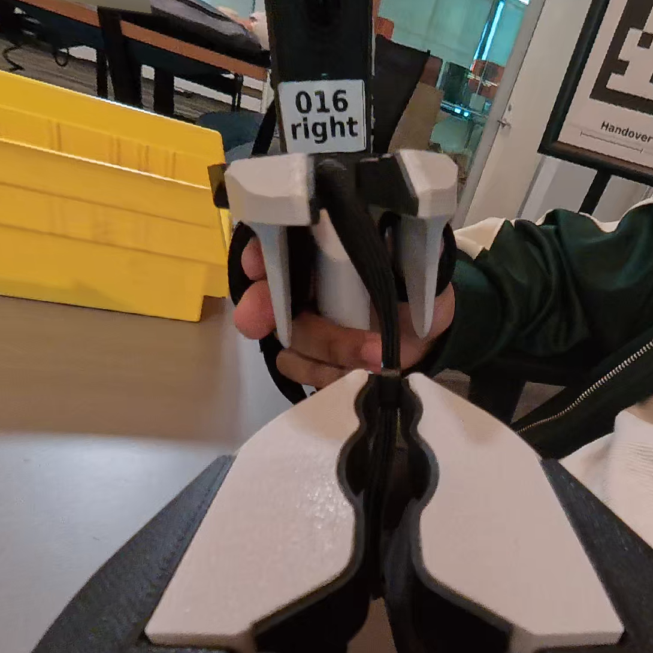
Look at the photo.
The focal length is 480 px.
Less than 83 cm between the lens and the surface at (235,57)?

no

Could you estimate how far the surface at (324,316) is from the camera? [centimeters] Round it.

roughly 22 cm

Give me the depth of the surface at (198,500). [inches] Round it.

roughly 3 in

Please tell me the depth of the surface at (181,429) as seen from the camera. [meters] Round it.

roughly 0.28 m

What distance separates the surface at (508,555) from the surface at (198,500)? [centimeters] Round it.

roughly 5 cm

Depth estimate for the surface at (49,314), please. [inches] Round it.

roughly 14 in

